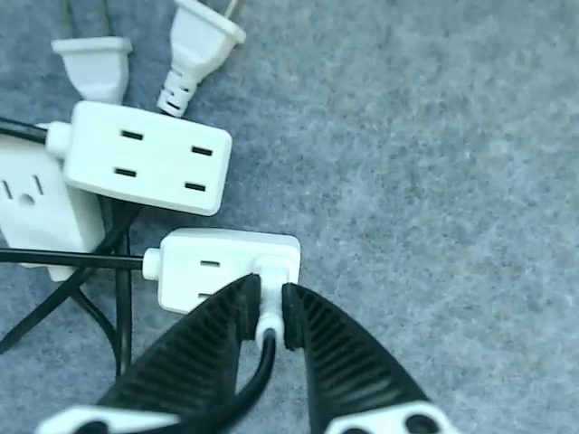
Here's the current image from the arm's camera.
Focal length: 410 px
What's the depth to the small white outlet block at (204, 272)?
14.2 cm.
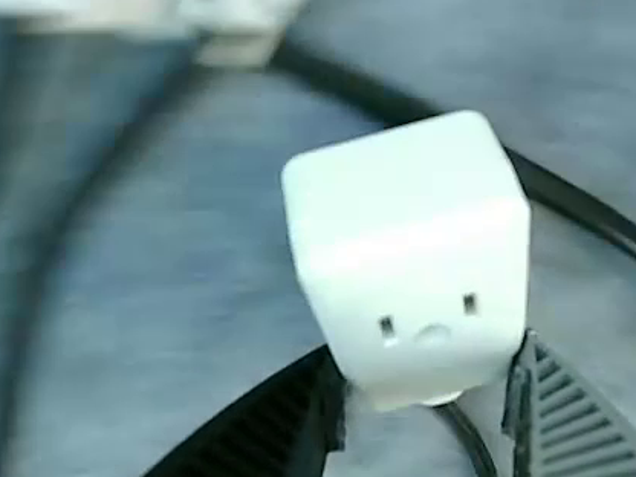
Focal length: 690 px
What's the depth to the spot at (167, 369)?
15.1 cm.
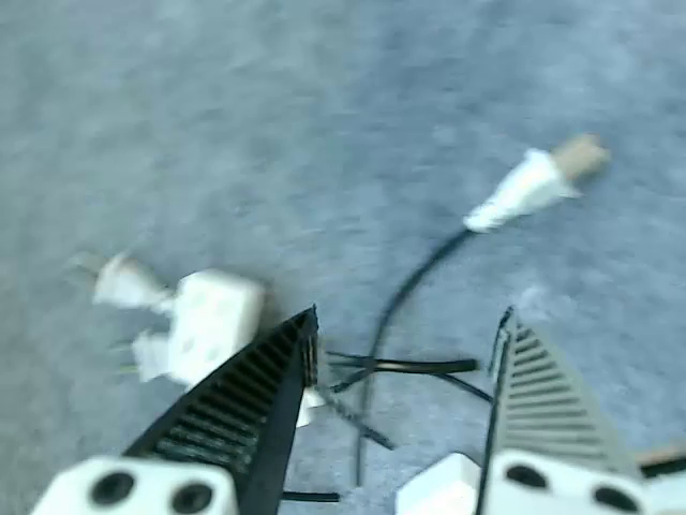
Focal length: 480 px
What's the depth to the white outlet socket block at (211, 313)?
20.8 cm.
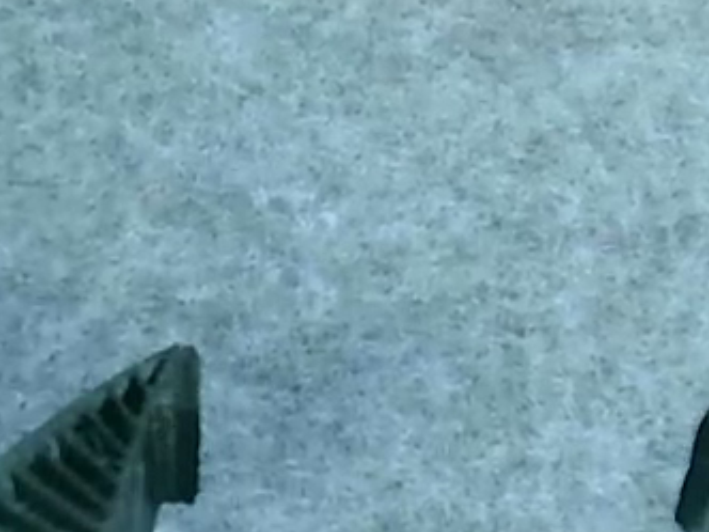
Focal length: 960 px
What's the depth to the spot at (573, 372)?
17.4 cm.
